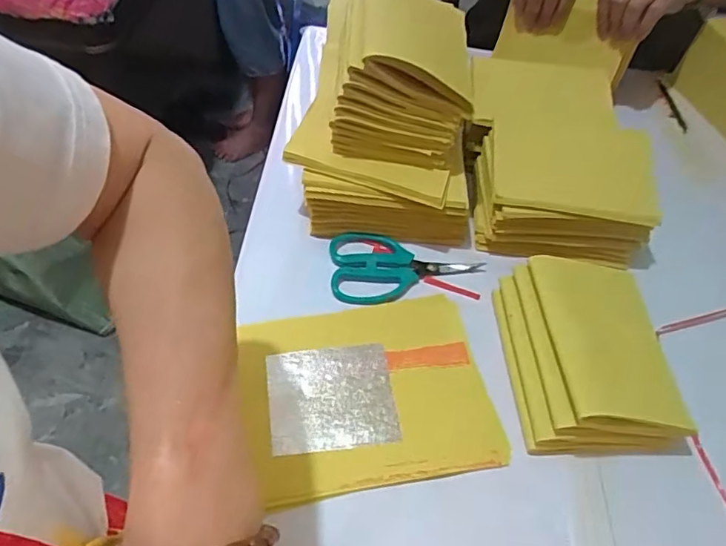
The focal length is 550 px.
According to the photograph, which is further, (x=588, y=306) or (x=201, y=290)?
(x=588, y=306)

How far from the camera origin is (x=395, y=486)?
0.424 m

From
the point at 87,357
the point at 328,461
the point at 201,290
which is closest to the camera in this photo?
the point at 201,290

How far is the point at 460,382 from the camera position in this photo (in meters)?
0.483

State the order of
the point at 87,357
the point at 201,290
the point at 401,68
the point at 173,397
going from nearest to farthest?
the point at 173,397 → the point at 201,290 → the point at 87,357 → the point at 401,68

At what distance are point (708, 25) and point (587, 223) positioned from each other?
450 millimetres

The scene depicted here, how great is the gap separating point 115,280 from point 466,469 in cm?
30.7

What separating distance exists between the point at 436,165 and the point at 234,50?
1.451 metres

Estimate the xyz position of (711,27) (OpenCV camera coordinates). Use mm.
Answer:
(485, -341, 772)

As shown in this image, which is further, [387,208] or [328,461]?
[387,208]

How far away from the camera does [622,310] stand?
49.6 centimetres

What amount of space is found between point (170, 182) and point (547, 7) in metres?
0.653

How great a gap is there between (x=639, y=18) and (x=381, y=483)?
64.9 centimetres

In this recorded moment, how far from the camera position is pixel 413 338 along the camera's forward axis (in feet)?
1.651

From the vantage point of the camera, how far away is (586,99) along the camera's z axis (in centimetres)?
71.2

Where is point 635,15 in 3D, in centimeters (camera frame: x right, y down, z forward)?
(34.3, -32.3, 69.8)

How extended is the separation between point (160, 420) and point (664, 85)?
2.984 feet

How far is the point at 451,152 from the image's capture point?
54.1cm

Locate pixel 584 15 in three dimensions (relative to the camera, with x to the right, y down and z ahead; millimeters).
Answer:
(291, -338, 730)

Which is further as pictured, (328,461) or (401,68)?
(401,68)

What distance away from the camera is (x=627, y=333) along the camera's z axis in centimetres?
48.8

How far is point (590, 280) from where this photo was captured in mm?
513

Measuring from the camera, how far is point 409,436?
1.466 feet
